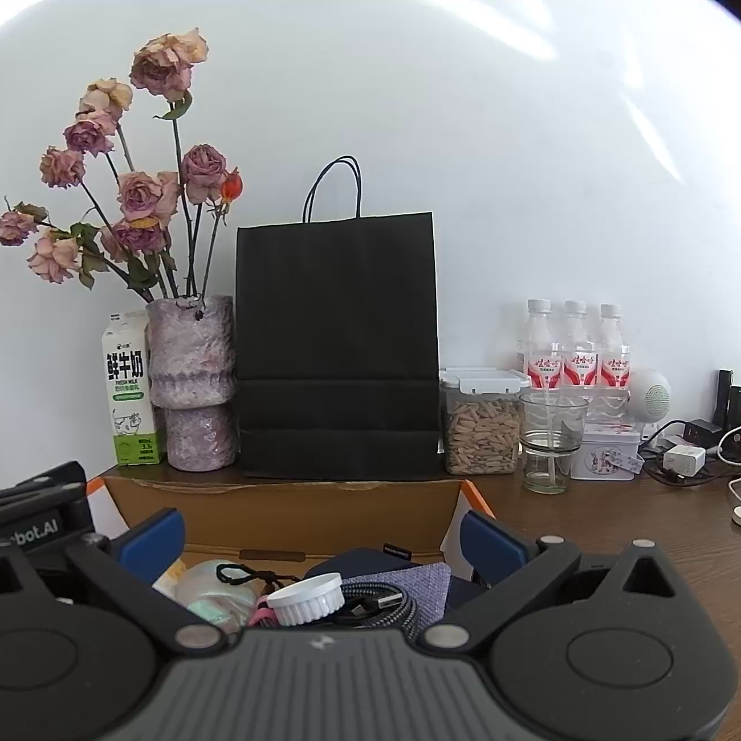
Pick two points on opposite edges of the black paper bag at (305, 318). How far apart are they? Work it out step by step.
True size ≈ 24.6 cm
Edges: (235, 320), (435, 316)
Size in pixels = sqrt((435 - 235)^2 + (320 - 316)^2) = 200 px
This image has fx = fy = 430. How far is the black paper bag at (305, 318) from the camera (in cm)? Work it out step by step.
Distance from the camera = focal length * true size / size in pixels = 430 * 24.6 / 200 = 52.9 cm
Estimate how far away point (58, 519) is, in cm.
11.3
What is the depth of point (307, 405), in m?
0.527
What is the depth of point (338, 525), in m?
0.344
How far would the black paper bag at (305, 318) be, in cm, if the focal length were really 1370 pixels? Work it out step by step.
Distance from the camera = focal length * true size / size in pixels = 1370 * 24.6 / 200 = 168.5 cm
